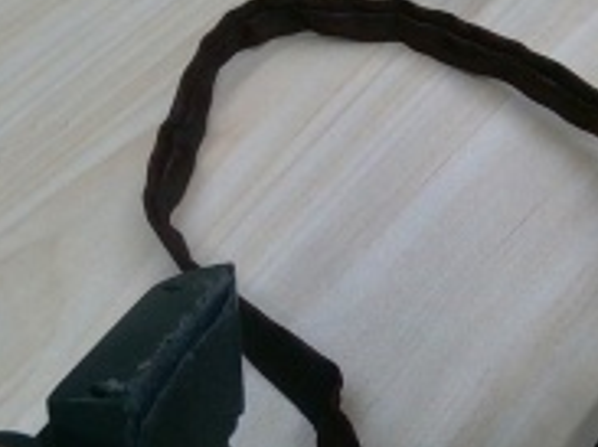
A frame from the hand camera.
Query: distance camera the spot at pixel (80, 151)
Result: Approximately 0.200 metres.
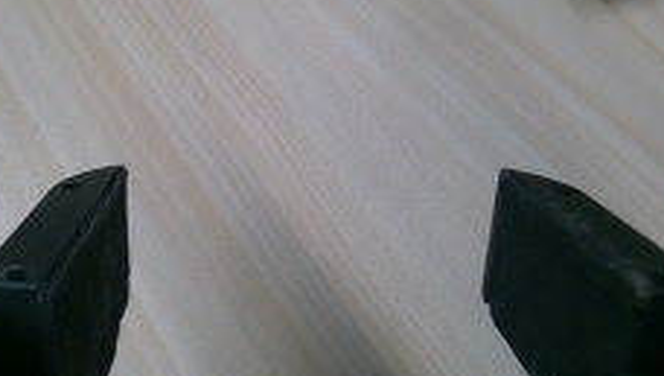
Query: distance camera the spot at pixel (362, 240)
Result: Approximately 0.155 metres.
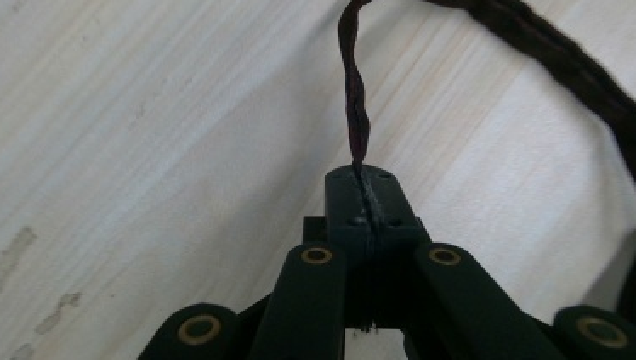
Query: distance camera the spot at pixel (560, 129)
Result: Approximately 0.131 metres.
